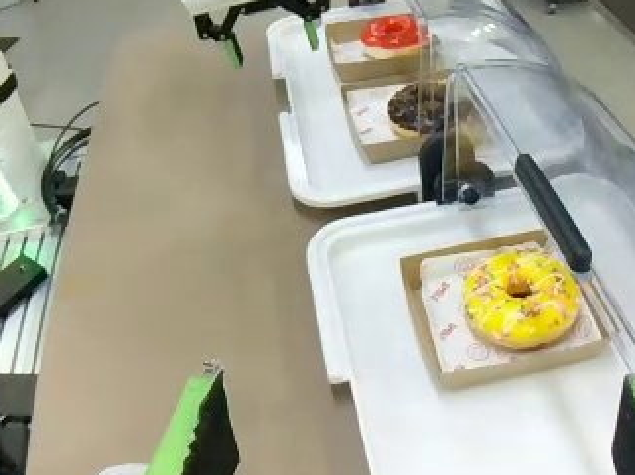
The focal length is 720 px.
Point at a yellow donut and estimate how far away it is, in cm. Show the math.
Location: (519, 296)
Edges: (466, 300), (578, 300)
Apparent size = 578 - 466 = 112 px
Physical size ≈ 8.9 cm
Distance from the camera = focal length * physical size / apparent size = 720 * 8.9 / 112 = 57.2 cm
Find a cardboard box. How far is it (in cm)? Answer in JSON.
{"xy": [480, 361], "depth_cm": 54.0}
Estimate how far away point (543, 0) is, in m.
3.226
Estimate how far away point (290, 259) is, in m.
0.655
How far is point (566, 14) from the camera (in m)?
3.084
